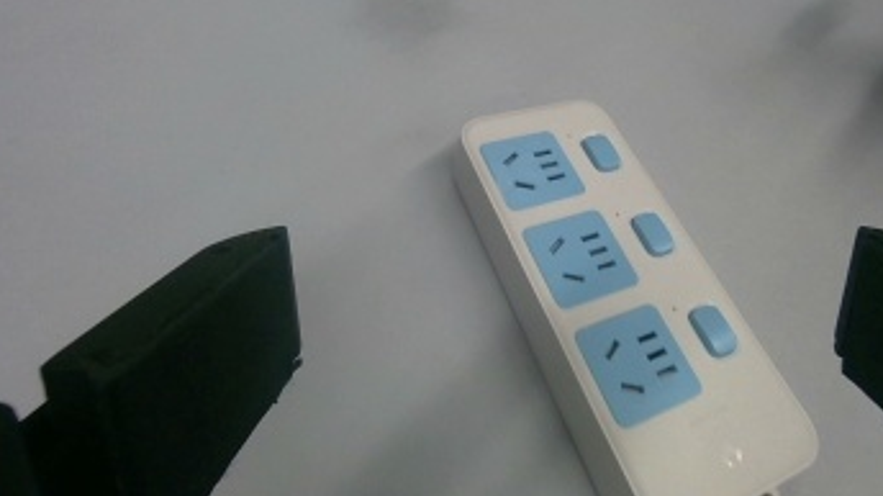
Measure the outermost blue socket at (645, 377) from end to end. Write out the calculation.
Actual size ≈ 3.4 cm
Opposite edges: (614, 316), (663, 412)
Apparent size = √((663 − 614)² + (412 − 316)²) = 108 px
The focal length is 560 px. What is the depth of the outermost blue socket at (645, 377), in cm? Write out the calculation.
Depth = focal length × actual size / apparent size = 560 × 3.4 / 108 = 17.6 cm
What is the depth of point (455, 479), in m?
0.181
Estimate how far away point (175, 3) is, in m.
0.280
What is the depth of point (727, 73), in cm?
33.8
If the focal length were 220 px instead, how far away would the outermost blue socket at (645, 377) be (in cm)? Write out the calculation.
Depth = focal length × actual size / apparent size = 220 × 3.4 / 108 = 6.9 cm
